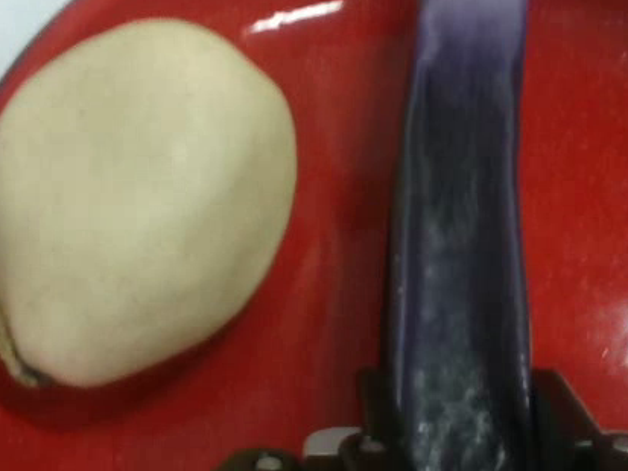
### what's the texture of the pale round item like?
mostly smooth and matte

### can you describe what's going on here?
a pale, rounded piece of produce with a little stem and a long dark purple thing like an eggplant are sitting on a shiny red plate. parts of a dark gripper show along the bottom edge, around the lower end of the purple one.

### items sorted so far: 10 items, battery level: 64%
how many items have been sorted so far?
10 items have been sorted so far.

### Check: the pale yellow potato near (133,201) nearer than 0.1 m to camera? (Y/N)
N

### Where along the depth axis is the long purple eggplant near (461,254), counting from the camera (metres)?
0.187

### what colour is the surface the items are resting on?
it's a bright red.

